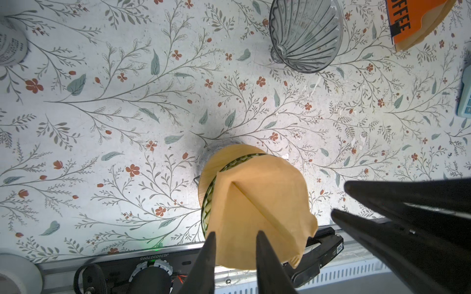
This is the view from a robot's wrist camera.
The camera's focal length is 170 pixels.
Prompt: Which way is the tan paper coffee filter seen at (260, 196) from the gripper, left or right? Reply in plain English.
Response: Horizontally, the tan paper coffee filter seen at (260, 196) is offset from the gripper to the right.

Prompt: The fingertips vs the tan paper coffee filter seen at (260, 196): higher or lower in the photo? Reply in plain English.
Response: The fingertips are lower in the photo.

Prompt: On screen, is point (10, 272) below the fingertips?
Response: Yes.

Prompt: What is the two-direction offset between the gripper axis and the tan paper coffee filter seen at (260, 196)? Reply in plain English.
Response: The in-plane displacement from the gripper axis to the tan paper coffee filter seen at (260, 196) amounts to 29 millimeters right and 39 millimeters down.

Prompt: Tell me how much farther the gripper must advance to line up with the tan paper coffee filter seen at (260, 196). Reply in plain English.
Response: The gripper's remaining advance to be level with the tan paper coffee filter seen at (260, 196) is 78 millimeters.

